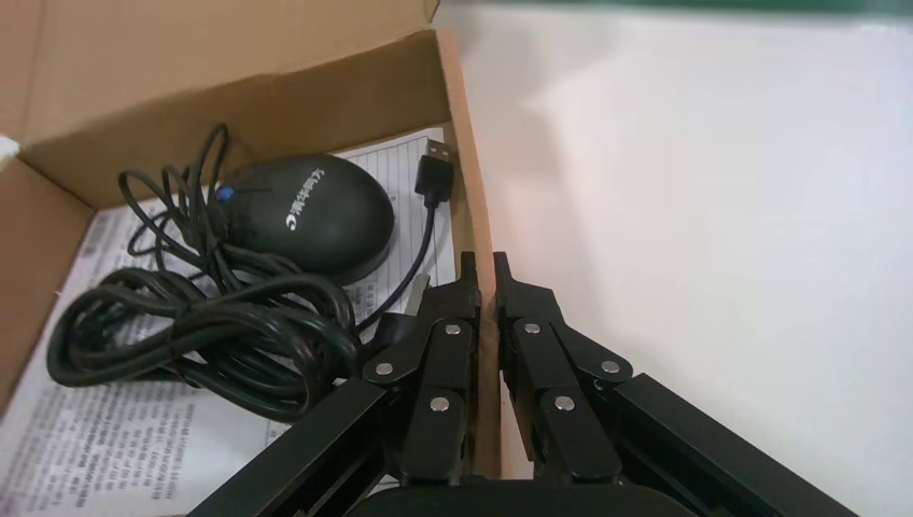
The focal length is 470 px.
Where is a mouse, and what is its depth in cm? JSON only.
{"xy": [307, 215], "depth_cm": 18.8}
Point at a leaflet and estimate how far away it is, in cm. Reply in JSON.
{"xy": [117, 441], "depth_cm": 19.5}
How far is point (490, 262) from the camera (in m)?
0.145
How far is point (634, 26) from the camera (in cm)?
24.5
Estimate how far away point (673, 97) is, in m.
0.221
